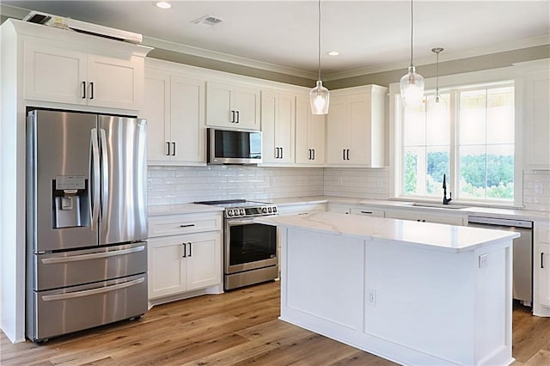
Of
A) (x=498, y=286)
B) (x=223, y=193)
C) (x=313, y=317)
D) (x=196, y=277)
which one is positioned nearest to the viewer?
(x=498, y=286)

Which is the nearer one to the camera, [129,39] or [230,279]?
[129,39]

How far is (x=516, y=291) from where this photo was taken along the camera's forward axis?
4.21 m

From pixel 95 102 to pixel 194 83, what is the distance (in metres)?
1.31

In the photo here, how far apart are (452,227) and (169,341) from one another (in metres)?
2.24

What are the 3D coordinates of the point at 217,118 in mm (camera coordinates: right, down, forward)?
(-621, -696, 4918)

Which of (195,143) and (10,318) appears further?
(195,143)

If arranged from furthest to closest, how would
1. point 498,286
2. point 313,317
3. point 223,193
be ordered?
point 223,193, point 313,317, point 498,286

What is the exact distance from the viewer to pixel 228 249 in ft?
15.4

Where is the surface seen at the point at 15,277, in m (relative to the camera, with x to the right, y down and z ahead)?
(-1.91, 0.70, 3.34)

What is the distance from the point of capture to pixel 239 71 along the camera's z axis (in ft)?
18.1

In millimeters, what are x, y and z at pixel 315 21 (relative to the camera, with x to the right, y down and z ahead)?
(367, -1449, 4070)

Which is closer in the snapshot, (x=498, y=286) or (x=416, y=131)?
(x=498, y=286)

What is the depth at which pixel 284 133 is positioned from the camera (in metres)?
5.67

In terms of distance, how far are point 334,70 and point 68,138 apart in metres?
3.89

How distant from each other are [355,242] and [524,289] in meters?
1.98

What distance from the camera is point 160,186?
4.82 metres

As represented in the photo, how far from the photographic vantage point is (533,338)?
3467 mm

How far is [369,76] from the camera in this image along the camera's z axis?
5992mm

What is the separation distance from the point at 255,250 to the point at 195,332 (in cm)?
152

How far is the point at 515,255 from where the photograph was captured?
419cm

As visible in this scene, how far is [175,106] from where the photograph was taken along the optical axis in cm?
457

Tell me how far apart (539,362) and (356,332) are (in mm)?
1218
